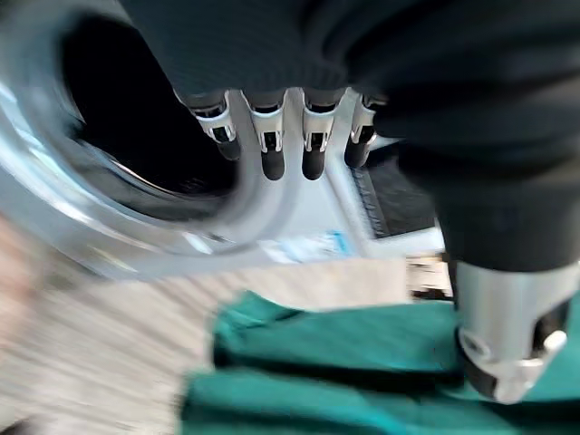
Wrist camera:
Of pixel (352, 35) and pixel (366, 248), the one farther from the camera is pixel (366, 248).
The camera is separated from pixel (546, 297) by 7.3 centimeters.
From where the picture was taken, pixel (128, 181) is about 48.4 centimeters away.
